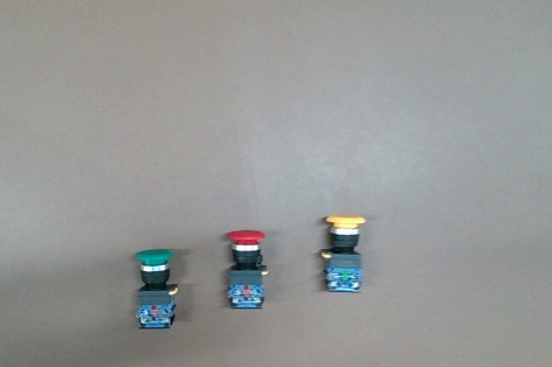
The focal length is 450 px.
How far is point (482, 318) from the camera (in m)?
0.485
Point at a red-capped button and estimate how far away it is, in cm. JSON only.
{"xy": [241, 236], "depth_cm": 45.3}
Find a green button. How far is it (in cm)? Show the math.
Pixel: (152, 258)
Opposite edges: (137, 257), (170, 257)
Apparent size = 170 - 137 = 33 px
True size ≈ 3.3 cm
Depth = focal length · true size / apparent size = 450 · 3.3 / 33 = 45.0 cm
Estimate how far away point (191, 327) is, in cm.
48.3
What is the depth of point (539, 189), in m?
0.482
